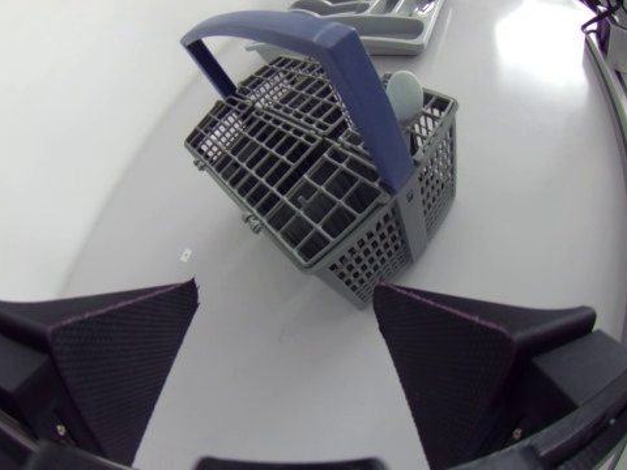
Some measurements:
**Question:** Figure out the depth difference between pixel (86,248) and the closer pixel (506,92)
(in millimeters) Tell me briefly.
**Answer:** Pixel (86,248) is farther by 243mm.

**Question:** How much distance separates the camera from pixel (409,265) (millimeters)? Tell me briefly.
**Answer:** 253mm, roughly.

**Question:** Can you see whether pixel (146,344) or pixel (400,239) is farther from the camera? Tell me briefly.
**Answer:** My answer is pixel (400,239).

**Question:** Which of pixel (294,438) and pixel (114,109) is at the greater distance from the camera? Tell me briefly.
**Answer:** I'd go with pixel (114,109).

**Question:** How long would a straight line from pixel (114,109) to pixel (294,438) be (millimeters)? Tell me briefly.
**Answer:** Looks like 720mm.

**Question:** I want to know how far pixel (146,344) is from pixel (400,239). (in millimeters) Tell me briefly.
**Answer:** That's roughly 178mm.

